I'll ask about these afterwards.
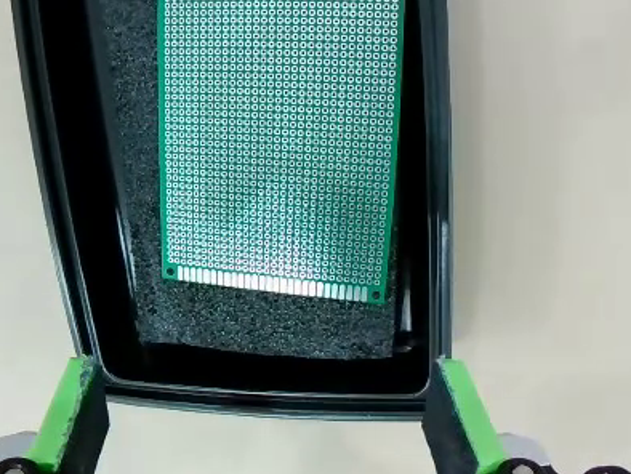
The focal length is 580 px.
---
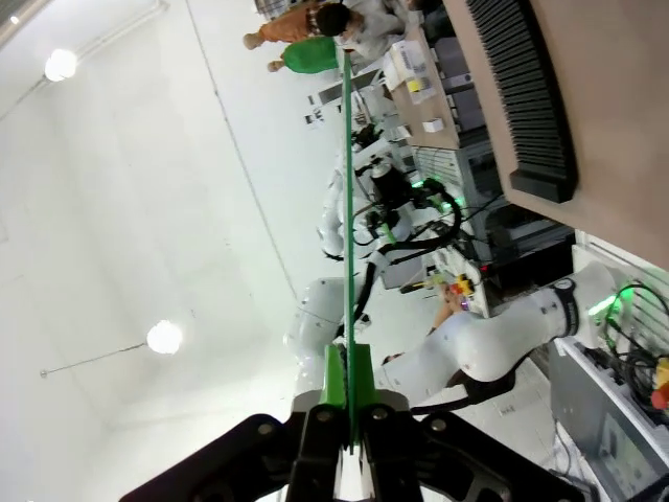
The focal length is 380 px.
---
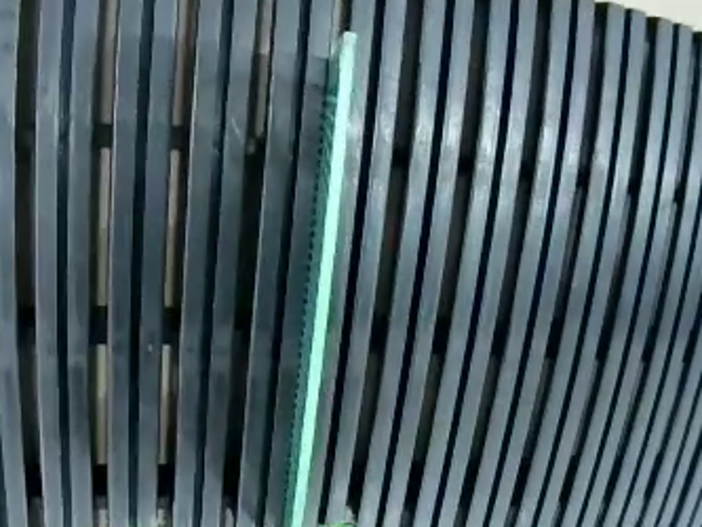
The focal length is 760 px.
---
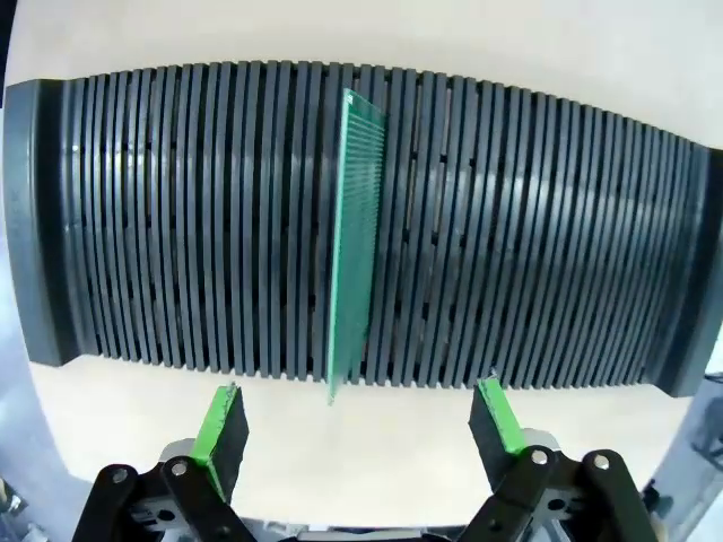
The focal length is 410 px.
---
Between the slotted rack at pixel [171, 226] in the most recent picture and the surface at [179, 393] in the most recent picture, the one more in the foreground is the slotted rack at pixel [171, 226] in the most recent picture.
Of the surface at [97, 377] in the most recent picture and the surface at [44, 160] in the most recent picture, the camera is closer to the surface at [44, 160] in the most recent picture.
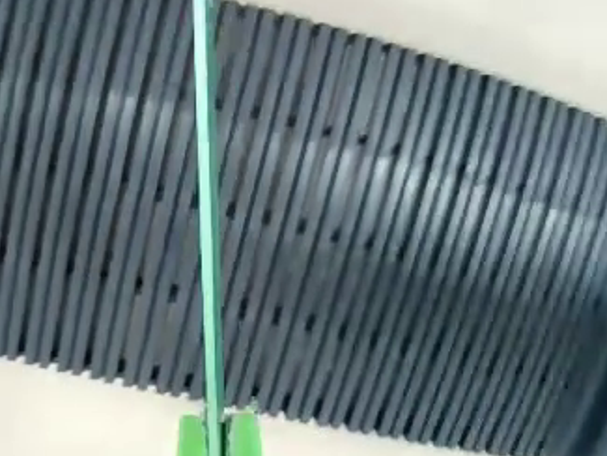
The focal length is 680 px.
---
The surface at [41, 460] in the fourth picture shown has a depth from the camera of 1389 millimetres.
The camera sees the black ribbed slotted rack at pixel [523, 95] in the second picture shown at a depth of 535 millimetres.
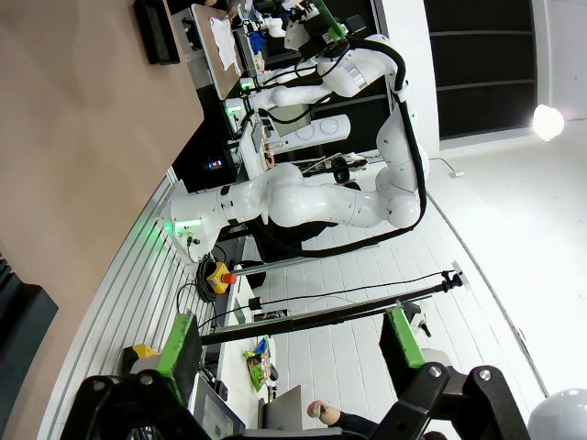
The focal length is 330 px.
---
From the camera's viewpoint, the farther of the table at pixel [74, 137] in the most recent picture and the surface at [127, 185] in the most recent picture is the surface at [127, 185] in the most recent picture.
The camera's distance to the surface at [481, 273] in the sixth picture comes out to 2666 millimetres.
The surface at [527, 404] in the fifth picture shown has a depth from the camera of 327 millimetres.
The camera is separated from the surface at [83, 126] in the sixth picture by 386 millimetres.
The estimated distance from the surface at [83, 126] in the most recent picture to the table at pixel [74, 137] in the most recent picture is 30 millimetres.
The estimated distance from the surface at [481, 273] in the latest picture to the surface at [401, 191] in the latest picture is 2355 millimetres.
